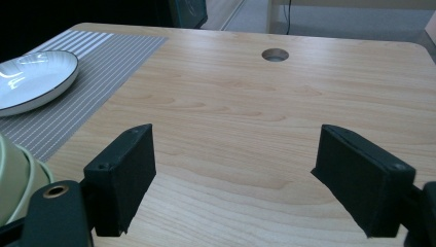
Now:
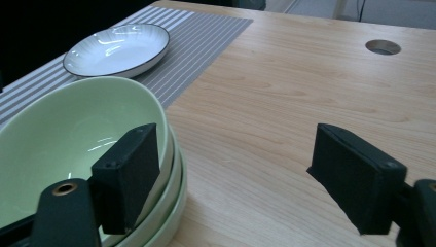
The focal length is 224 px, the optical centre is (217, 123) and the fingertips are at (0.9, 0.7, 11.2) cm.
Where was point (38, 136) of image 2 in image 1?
out of view
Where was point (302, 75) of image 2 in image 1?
[204, 87]
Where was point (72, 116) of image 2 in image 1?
out of view
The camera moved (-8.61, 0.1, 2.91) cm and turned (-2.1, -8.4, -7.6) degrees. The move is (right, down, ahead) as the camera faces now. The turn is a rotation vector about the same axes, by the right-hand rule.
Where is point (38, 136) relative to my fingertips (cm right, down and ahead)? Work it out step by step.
Same point in image 1: out of view, so can't triangulate
Depth: about 16.3 cm
Right of the camera: about -13.2 cm
Down from the camera: about 1.0 cm
From the fingertips = (right, down, depth) - fingertips = (-13.2, 1.0, 16.3) - (0.9, 0.7, 11.2) = (-14.1, 0.3, 5.1) cm
Between the fingers? no
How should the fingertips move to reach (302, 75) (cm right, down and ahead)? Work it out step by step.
Same point in image 1: (204, 87)
Lens distortion: small
With the camera's turn undone = (204, 87) rotated by (2.1, 8.4, 7.6) degrees = (242, 79)
Shift in x = 242 - 302 = -60 px
Pixels from centre = 242 - 217 = 25 px
Depth = (focal length * move right - pixels from centre * move ahead) / shift = (224 * (-8.61) - 25 * 2.91) / (-60) = (-1928.64 - 72.75) / (-60) = -2001.39 / (-60) = 33.4 cm
Right of the camera = (x - centre x) * depth / focal length = (302 - 217) * 33.4 / 224 = 12.7 cm
Down from the camera = (y - centre y) * depth / focal length = (75 - 123) * 33.4 / 224 = -7.2 cm
From the fingertips = (right, down, depth) - fingertips = (12.7, -7.2, 33.4) - (0.9, 0.7, 11.2) = (11.8, -7.9, 22.2) cm
Between the fingers? no
